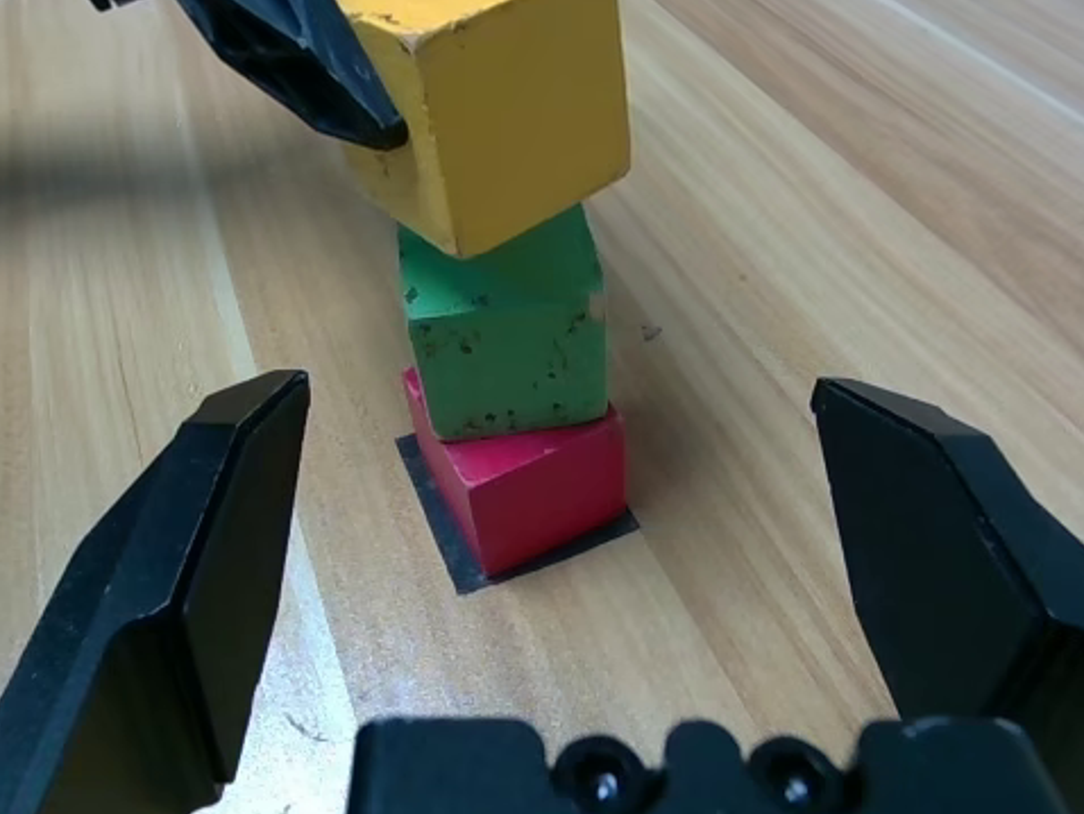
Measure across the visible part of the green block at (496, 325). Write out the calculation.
Real size: about 3.9 cm
Edge pixels: (412, 335), (604, 313)
Size in pixels = sqrt((604 - 412)^2 + (335 - 313)^2) = 193 px
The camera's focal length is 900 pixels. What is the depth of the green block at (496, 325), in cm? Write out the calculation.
Distance from the camera = focal length * real size / size in pixels = 900 * 3.9 / 193 = 18.2 cm
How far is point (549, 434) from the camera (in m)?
0.203
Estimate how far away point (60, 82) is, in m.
0.421
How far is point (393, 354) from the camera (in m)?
0.278
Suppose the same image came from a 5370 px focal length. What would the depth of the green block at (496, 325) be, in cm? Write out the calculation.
Distance from the camera = focal length * real size / size in pixels = 5370 * 3.9 / 193 = 108.5 cm
